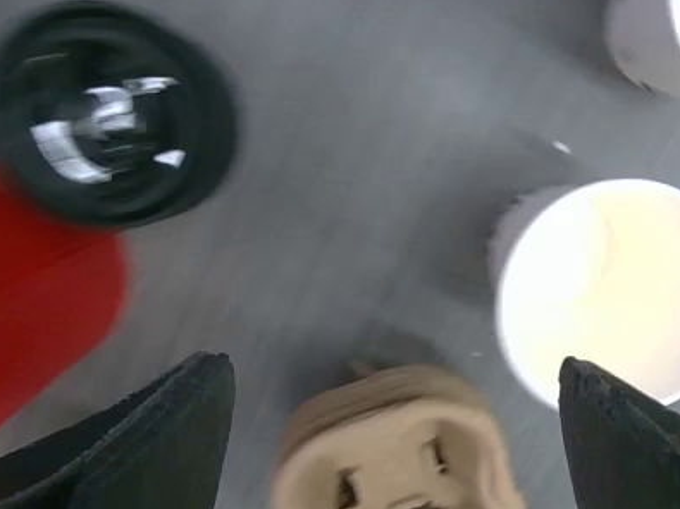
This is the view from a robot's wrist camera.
The separation between the fingertips and the cup @ [620, 305] measures 16.3 centimeters.
